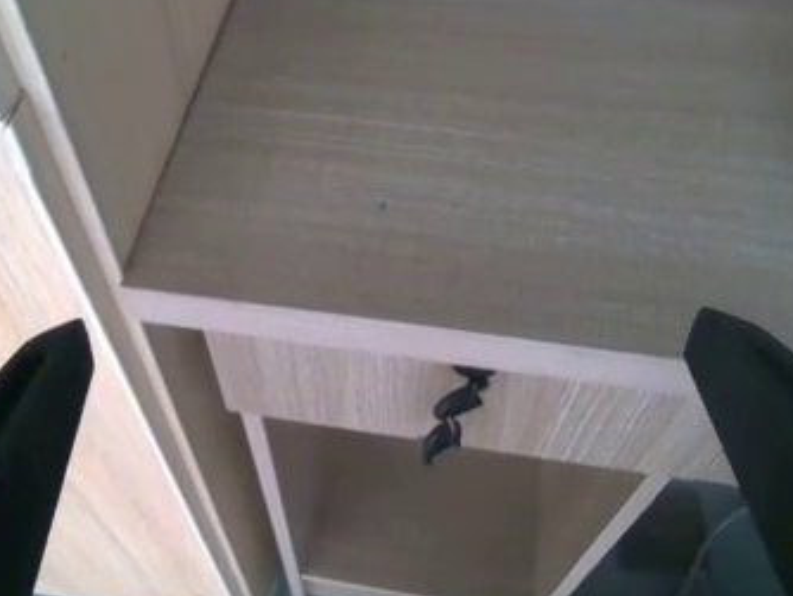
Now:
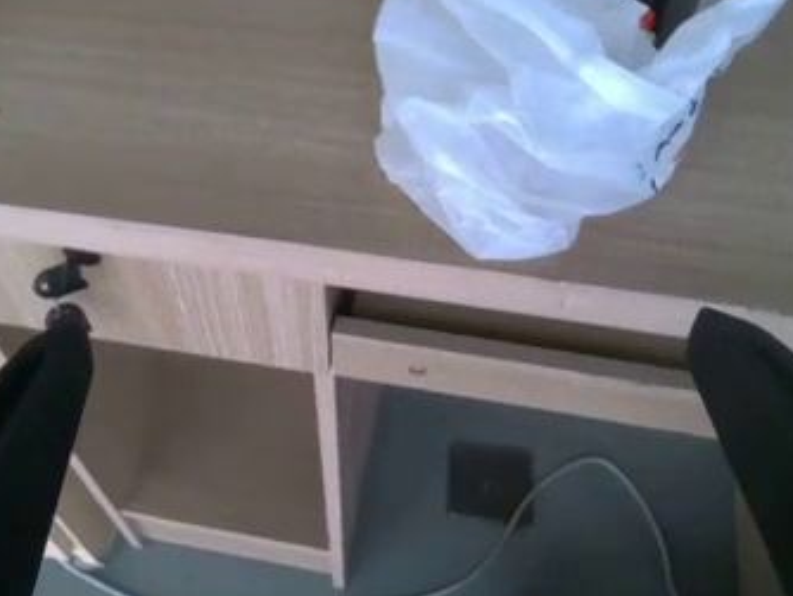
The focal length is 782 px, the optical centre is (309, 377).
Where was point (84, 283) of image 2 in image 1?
[479, 402]
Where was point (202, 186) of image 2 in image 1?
[660, 304]
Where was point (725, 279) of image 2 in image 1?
out of view
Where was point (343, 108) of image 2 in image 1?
[779, 204]
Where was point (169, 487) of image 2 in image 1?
[346, 547]
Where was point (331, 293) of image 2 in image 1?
hidden
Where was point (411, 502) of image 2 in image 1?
hidden
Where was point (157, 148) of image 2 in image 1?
[588, 255]
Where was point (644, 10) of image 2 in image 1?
out of view
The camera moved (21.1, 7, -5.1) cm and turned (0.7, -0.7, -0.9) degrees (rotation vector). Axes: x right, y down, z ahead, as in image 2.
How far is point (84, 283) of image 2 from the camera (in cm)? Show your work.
Match in image 1: (479, 402)
Lens distortion: small
Corrected for the turn = (479, 402) rotated by (-0.7, 0.7, 0.9) degrees = (489, 414)
Parallax in x = 489 - 84 = 405 px
Pixels from centre = 489 - 309 = 180 px
Depth = (focal length × move right - pixels from centre × move ahead) / parallax = (782 × 21.1 - 180 × (-5.1)) / 405 = (16500.2 - (-918)) / 405 = 17418.2 / 405 = 43.0 cm
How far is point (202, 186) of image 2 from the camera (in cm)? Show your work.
Match in image 1: (660, 304)
Lens distortion: small
Corrected for the turn = (660, 304) rotated by (-0.7, 0.7, 0.9) degrees = (672, 319)
Parallax in x = 672 - 202 = 470 px
Pixels from centre = 672 - 309 = 363 px
Depth = (focal length × move right - pixels from centre × move ahead) / parallax = (782 × 21.1 - 363 × (-5.1)) / 470 = (16500.2 - (-1851.3)) / 470 = 18351.5 / 470 = 39.0 cm
